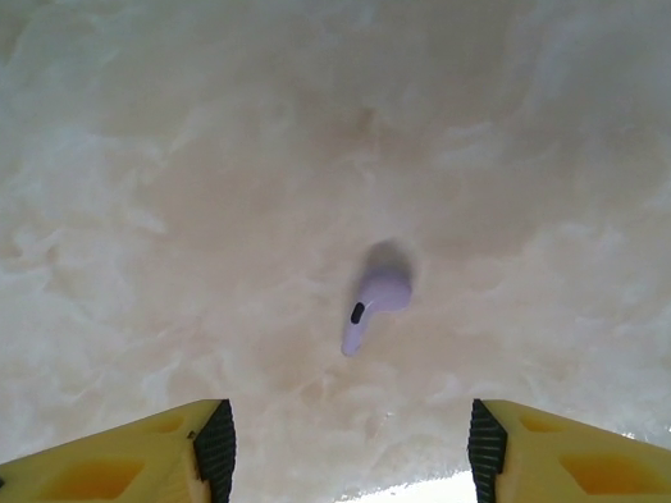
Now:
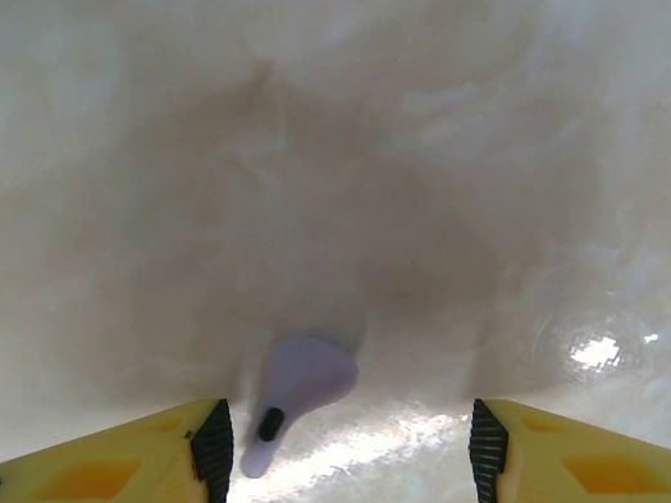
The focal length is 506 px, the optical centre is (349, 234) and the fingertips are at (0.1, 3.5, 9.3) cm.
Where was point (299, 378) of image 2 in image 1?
[377, 295]
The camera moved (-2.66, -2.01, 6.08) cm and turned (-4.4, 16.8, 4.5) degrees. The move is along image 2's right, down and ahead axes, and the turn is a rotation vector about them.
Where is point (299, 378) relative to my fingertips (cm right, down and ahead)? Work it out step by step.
In image 1: (377, 295)
Lens distortion: small
Corrected for the turn = (377, 295) rotated by (4.4, -16.8, -4.5) degrees = (230, 260)
Disparity in y = 260 - 378 = -118 px
Pixels from centre = 260 - 234 = 26 px
Depth = (focal length · move down - pixels from centre · move ahead) / disparity = (506 · (-2.01) - 26 · 6.08) / (-118) = (-1017.06 - 158.08) / (-118) = -1175.14 / (-118) = 10.0 cm
Right of the camera = (x - centre x) · depth / focal length = (299 - 349) · 10.0 / 506 = -1.0 cm
Down from the camera = (y - centre y) · depth / focal length = (378 - 234) · 10.0 / 506 = 2.8 cm
Offset = (right, down, depth) - fingertips = (-1.0, 2.8, 10.0) - (0.1, 3.5, 9.3) = (-1.1, -0.7, 0.7) cm
Would the fingertips close on that exact spot? maybe
